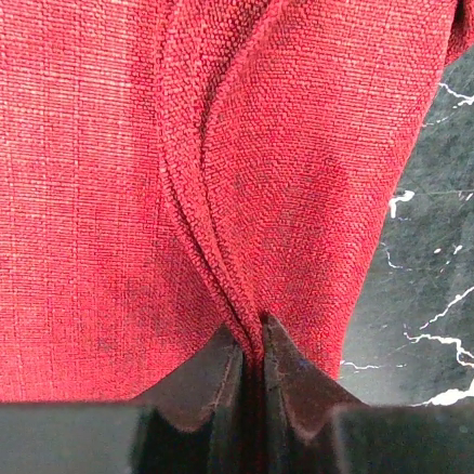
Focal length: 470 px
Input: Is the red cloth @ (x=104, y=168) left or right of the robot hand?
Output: I'm going with left.
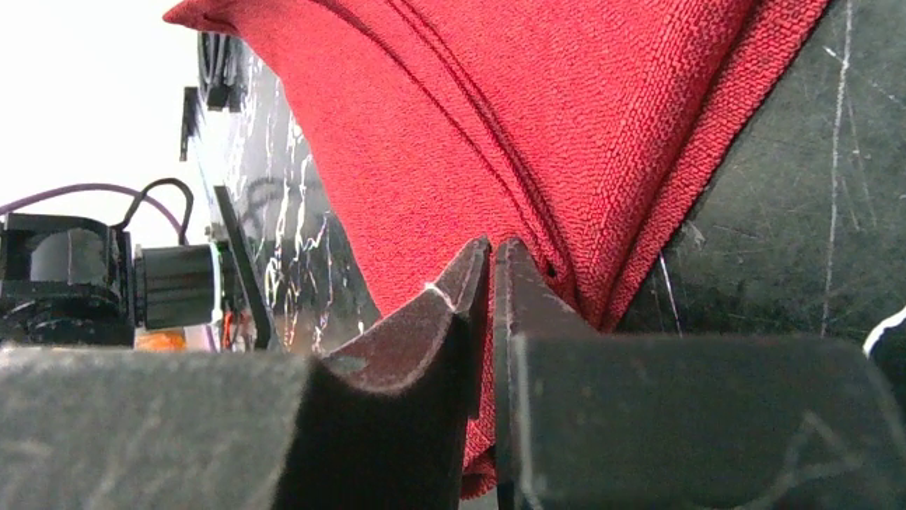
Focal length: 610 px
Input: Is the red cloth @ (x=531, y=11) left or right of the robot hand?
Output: I'm going with right.
